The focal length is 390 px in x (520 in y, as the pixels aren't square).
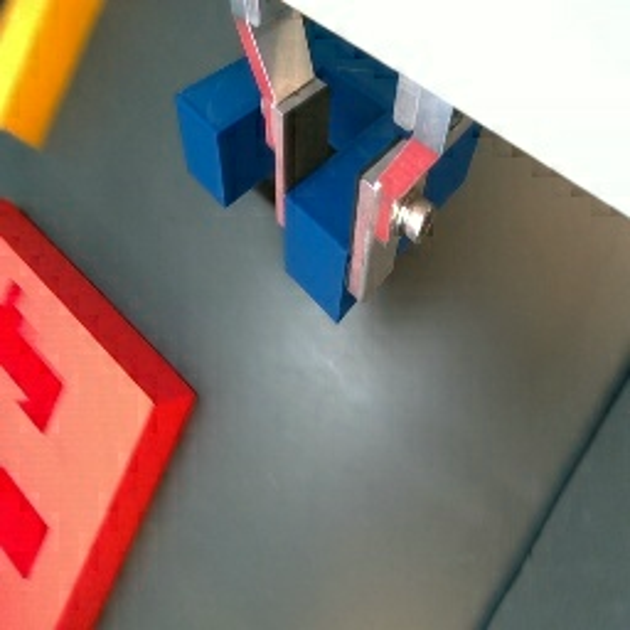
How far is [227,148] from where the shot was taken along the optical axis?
0.574ft

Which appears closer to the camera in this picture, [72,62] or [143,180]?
[143,180]

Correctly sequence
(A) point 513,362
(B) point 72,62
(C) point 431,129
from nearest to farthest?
(C) point 431,129
(A) point 513,362
(B) point 72,62

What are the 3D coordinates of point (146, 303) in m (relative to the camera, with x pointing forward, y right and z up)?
(0.305, -0.128, 0.008)

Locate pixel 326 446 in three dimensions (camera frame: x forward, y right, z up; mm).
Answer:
(262, 13, -66)

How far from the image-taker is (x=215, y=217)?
0.958ft

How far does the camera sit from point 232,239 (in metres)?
0.287

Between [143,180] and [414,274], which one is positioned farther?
[143,180]

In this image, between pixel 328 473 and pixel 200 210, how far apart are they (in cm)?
17.4

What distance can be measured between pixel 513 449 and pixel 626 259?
0.105 metres

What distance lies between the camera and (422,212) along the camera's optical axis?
0.368 ft

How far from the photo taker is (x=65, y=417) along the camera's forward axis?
10.04 inches

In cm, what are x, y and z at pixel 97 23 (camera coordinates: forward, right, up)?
(33.1, -18.2, 19.2)

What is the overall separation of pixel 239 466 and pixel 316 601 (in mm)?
86

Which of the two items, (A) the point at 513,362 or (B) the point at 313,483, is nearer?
(A) the point at 513,362

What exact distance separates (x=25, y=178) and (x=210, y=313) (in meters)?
0.211

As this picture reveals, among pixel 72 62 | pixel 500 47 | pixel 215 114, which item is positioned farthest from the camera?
pixel 72 62

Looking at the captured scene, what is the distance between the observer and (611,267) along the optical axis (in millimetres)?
223

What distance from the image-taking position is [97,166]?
1.063ft

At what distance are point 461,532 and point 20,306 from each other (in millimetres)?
328

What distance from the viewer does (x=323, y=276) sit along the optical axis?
0.490ft

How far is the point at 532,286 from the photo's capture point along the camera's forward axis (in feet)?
0.766

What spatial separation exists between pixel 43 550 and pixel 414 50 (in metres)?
0.309
